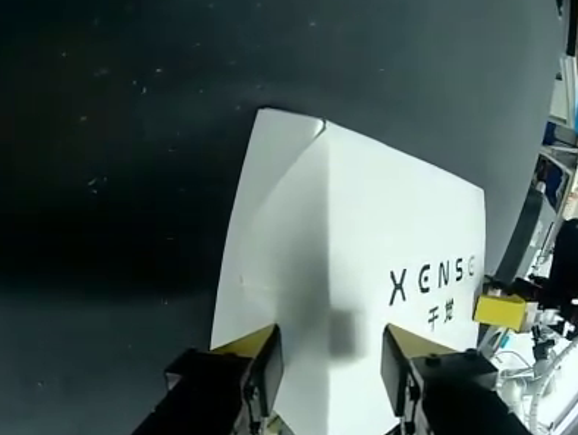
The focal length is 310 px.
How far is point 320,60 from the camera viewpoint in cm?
13.7

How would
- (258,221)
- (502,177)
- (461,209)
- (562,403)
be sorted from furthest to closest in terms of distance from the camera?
(562,403) > (502,177) > (461,209) > (258,221)

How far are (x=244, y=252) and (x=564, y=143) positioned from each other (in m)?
4.437

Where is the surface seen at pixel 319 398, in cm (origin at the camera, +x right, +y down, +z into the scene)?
(1.0, 7.6, 11.4)

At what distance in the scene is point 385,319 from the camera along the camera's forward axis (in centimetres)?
13.5

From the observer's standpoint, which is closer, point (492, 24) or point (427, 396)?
point (427, 396)

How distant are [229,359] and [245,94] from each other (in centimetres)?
10.2

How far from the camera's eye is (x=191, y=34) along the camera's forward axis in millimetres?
99

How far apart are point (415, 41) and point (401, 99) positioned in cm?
4.3

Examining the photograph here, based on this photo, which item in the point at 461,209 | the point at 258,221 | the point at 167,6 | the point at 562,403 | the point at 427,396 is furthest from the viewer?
the point at 562,403

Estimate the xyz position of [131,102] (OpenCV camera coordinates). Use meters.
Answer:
(-0.059, -0.041, 0.097)

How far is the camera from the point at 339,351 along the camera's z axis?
11.5cm

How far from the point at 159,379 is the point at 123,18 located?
0.564 ft

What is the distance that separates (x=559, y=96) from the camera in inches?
49.19

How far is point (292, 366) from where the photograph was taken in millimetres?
121

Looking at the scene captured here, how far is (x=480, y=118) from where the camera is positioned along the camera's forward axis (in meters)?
0.260

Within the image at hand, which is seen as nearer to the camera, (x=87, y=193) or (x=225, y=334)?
(x=87, y=193)

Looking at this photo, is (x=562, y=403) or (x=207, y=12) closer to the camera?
(x=207, y=12)

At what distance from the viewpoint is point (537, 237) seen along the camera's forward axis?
37.69 inches

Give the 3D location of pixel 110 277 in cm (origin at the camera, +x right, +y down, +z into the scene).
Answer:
(-7.7, 2.5, 11.5)

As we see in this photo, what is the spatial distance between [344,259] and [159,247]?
0.078 meters

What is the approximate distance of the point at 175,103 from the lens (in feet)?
0.353

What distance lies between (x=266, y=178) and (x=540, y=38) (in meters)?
0.545
